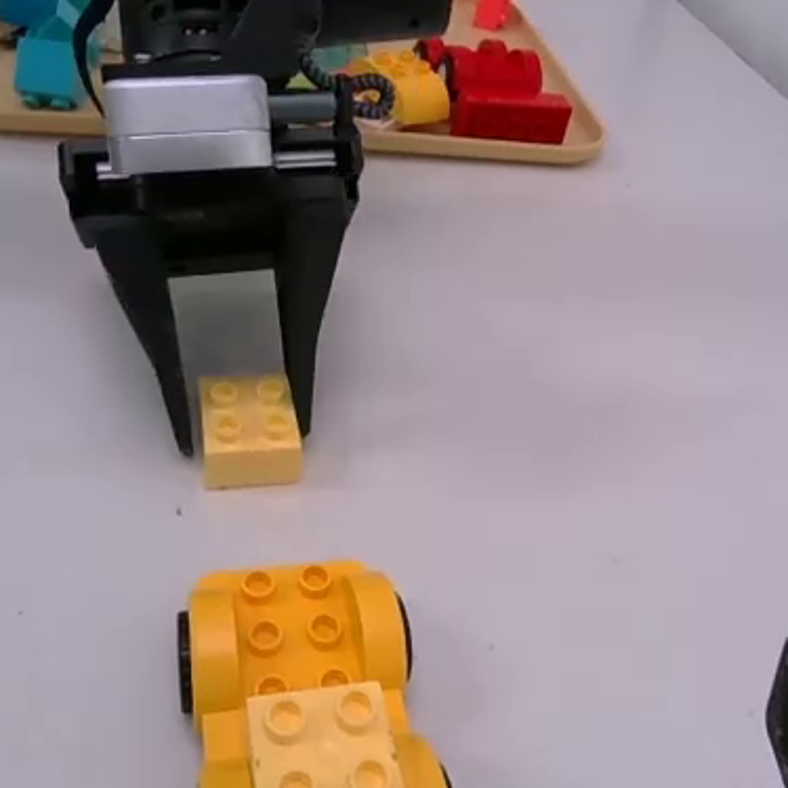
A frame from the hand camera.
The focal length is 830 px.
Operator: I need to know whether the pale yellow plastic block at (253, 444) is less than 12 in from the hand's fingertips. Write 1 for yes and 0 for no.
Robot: 1
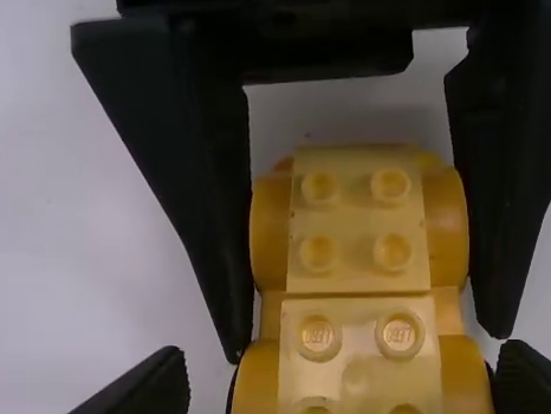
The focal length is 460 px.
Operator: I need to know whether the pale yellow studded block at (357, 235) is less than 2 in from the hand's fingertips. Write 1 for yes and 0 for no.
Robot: 1
